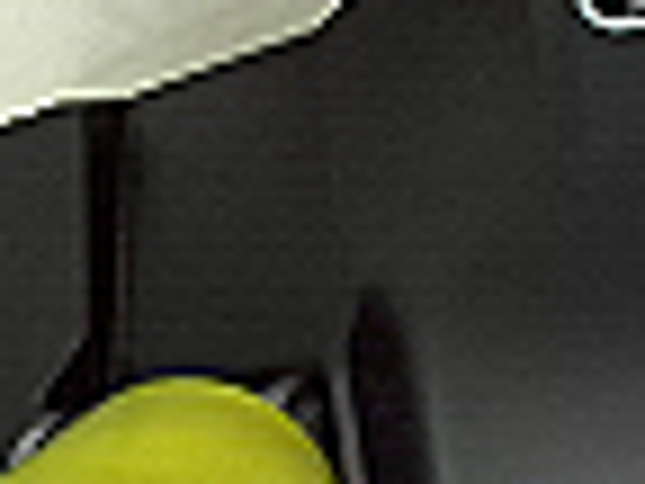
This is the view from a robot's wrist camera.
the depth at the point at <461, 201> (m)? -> approximately 0.457 meters
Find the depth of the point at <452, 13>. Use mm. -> approximately 486 millimeters
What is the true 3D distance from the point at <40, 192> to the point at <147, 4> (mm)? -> approximately 402 millimeters
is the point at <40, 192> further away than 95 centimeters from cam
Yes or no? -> no
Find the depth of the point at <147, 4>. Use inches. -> approximately 36.3 inches
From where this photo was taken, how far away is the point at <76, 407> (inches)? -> approximately 20.7 inches
